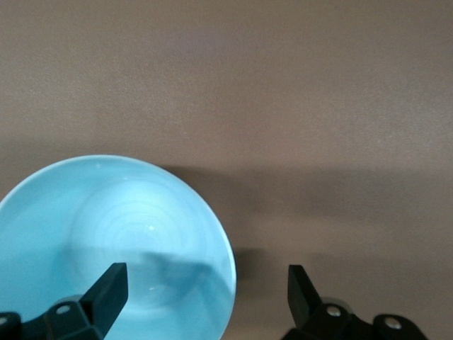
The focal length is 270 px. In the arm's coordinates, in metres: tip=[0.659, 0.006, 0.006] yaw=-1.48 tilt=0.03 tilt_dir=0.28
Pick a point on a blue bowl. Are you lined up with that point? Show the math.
Blue bowl: at (88, 212)
Where the gripper would land: (210, 270)
Error right in the image ≈ -0.072 m
Error up in the image ≈ 0.036 m
Image right, in the arm's axes = (cos(yaw), sin(yaw)) = (cos(-1.48), sin(-1.48)) = (0.091, -0.996)
Image up, in the arm's axes = (-sin(yaw), cos(yaw)) = (0.996, 0.091)
Move = error right × image right + error up × image up = -0.072 × (0.091, -0.996) + 0.036 × (0.996, 0.091) = (0.029, 0.075) m
Target = tip + move = (0.659, 0.006) + (0.029, 0.075) = (0.688, 0.081) m
Length of the move = √(0.029² + 0.075²) = 0.080 m
Lined up (within 0.02 m)? 0.080 ≥ 0.02, so no
